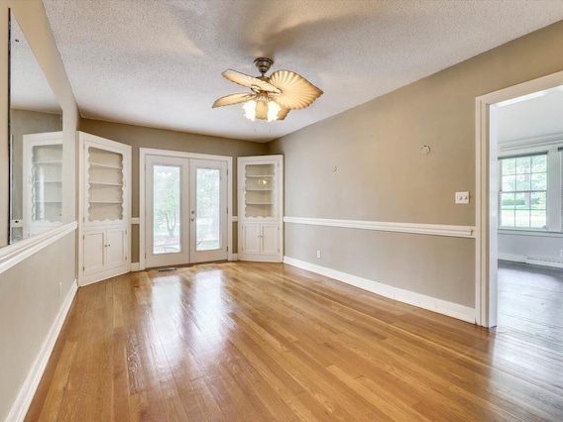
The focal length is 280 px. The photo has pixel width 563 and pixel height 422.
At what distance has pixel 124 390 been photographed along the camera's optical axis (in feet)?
5.70

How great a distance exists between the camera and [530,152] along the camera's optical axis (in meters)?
5.92

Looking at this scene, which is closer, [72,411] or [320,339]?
[72,411]

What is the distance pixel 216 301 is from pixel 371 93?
325cm

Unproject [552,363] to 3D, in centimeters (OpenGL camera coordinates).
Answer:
(198, -111, -210)

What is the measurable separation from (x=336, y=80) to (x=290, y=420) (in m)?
3.21

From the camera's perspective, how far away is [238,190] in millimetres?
6015

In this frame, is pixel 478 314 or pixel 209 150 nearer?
pixel 478 314

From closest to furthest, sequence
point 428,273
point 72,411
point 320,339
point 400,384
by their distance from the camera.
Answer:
1. point 72,411
2. point 400,384
3. point 320,339
4. point 428,273

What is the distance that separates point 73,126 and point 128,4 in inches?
90.8

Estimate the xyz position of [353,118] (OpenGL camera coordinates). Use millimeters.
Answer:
(1048, 1360, -4146)

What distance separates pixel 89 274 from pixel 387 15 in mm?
4782

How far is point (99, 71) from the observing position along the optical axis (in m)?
3.01

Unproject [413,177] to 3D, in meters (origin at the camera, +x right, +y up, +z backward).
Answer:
(1.56, 0.39, -3.36)

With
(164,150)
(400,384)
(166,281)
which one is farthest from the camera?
(164,150)

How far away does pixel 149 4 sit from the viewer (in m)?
2.00

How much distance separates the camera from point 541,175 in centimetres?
586

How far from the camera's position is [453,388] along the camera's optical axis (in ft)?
5.90

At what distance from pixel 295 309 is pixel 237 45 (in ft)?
8.87

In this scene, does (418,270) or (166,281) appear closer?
(418,270)

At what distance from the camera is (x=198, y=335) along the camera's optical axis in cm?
250

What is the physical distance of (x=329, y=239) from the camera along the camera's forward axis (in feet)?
15.2

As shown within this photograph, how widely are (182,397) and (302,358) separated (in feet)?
2.89
